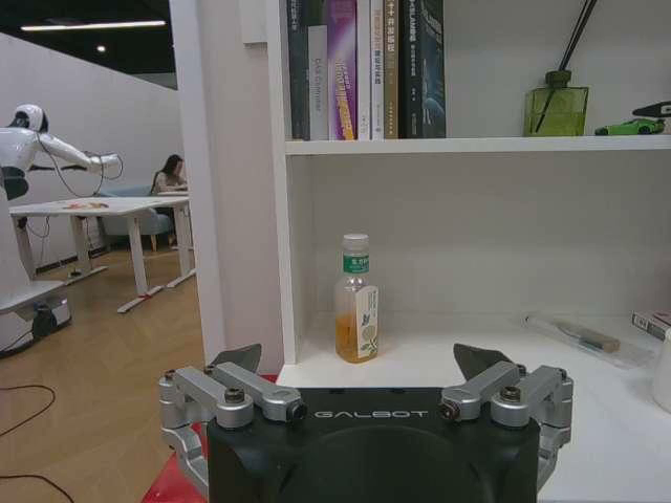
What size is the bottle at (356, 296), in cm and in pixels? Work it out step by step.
True size ≈ 20.7 cm
Edges: (356, 234), (356, 362)
Apparent size = 362 - 234 = 128 px
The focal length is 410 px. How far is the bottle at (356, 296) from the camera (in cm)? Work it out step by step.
Depth = focal length × true size / apparent size = 410 × 20.7 / 128 = 66.3 cm
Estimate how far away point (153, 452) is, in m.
1.57
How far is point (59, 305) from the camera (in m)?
2.68
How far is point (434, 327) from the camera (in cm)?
79.5
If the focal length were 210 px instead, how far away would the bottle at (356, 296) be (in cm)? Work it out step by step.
Depth = focal length × true size / apparent size = 210 × 20.7 / 128 = 34.0 cm
